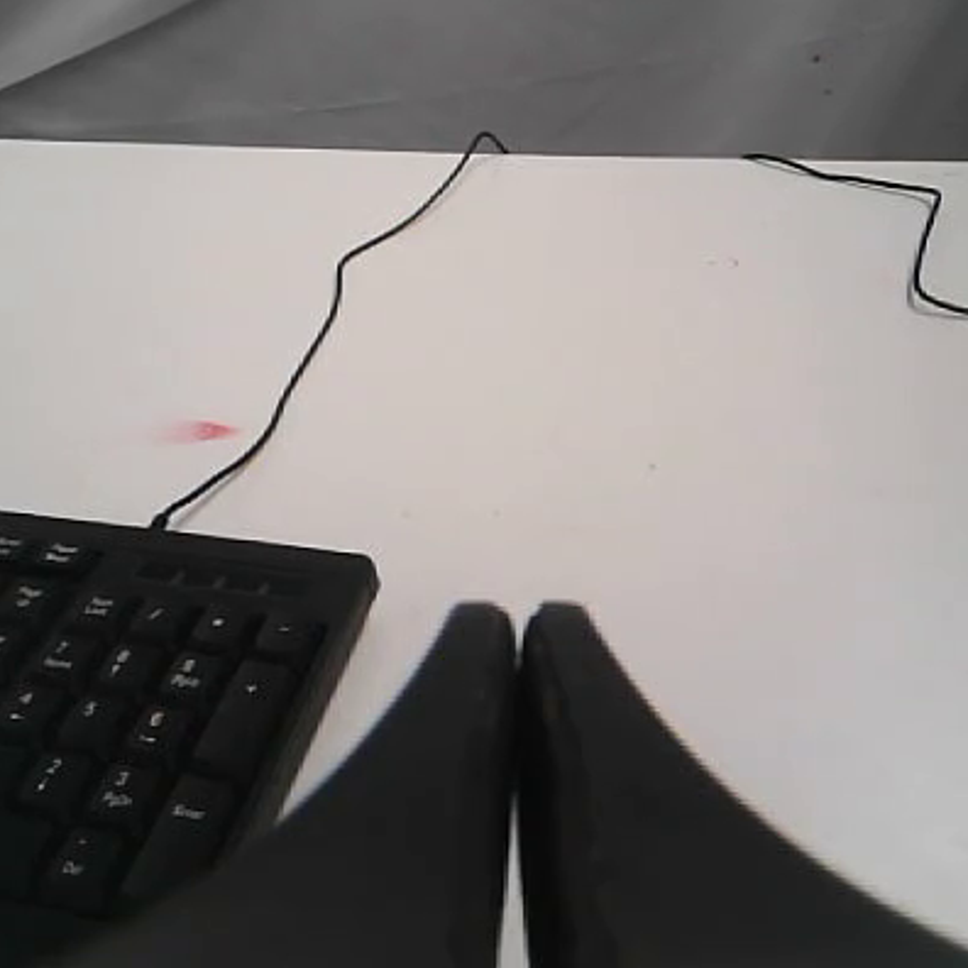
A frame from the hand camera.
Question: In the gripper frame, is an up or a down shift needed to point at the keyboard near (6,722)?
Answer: Down.

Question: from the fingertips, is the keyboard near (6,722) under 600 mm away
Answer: Yes.

